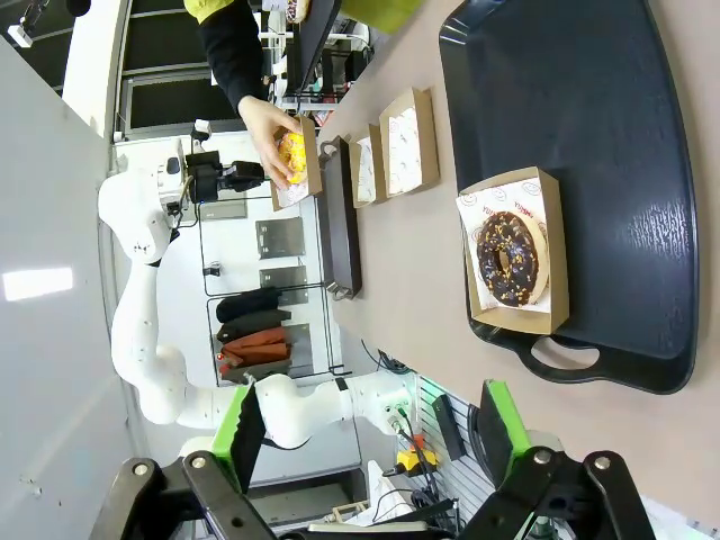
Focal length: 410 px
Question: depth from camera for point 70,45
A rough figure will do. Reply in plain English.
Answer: From the viewpoint of this photo, point 70,45 is 3.21 m away.

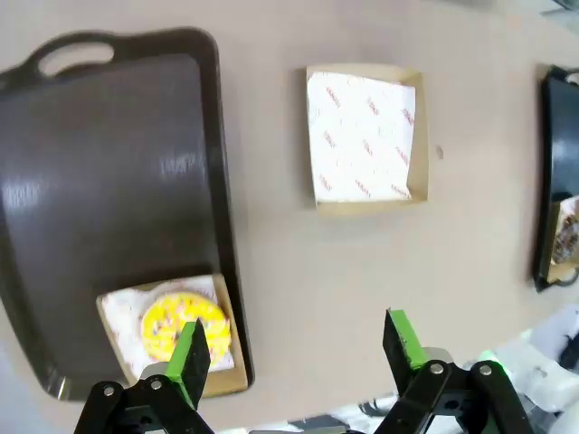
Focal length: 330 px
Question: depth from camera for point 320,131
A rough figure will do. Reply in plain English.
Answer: From the viewpoint of this photo, point 320,131 is 0.32 m away.

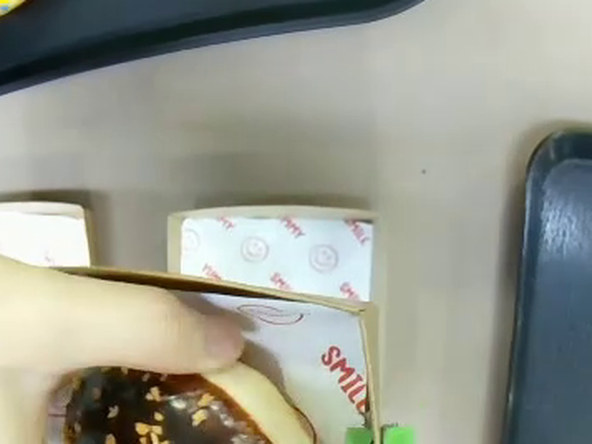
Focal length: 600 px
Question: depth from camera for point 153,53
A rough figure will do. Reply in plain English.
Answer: From the viewpoint of this photo, point 153,53 is 0.36 m away.

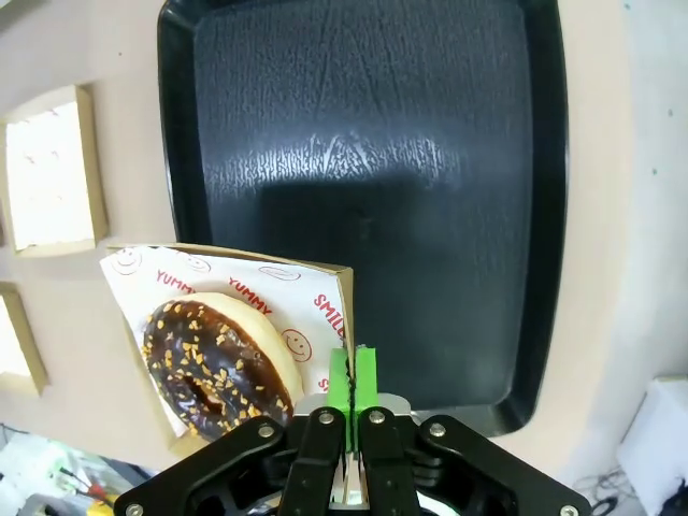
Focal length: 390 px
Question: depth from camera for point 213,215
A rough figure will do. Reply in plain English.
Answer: From the viewpoint of this photo, point 213,215 is 0.29 m away.

